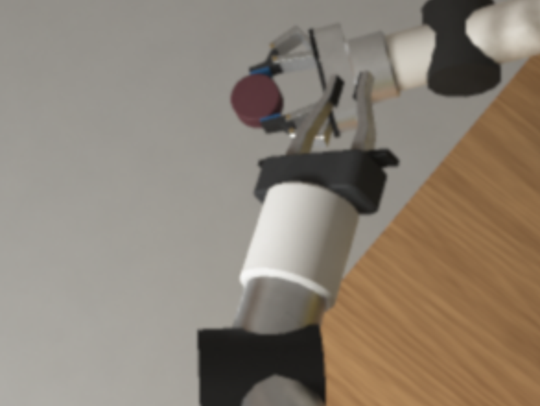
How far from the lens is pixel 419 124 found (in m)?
2.344

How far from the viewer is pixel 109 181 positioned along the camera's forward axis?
7.456 feet

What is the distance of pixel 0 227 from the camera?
7.320ft

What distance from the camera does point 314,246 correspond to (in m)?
0.877

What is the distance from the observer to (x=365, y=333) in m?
1.214

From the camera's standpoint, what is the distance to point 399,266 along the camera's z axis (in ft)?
4.071
